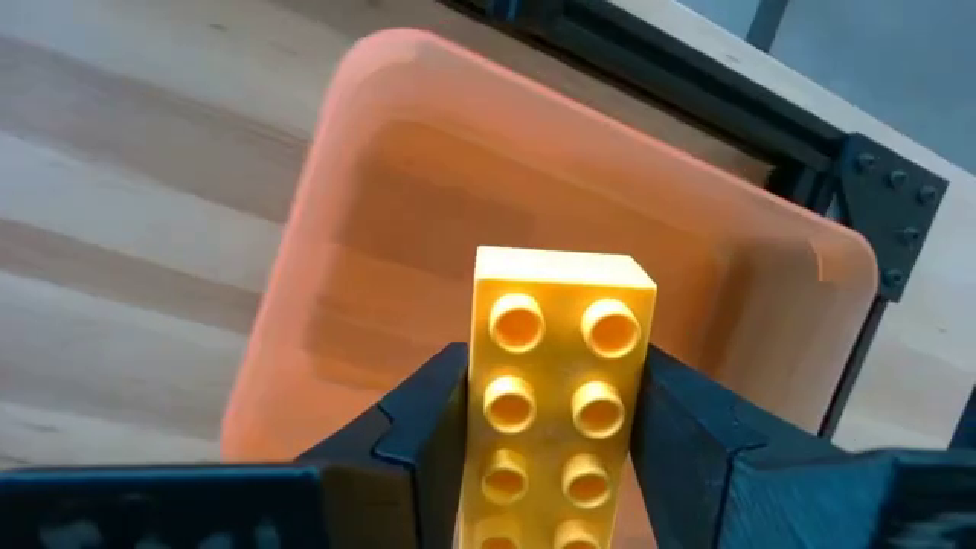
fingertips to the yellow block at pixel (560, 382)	0.020 m
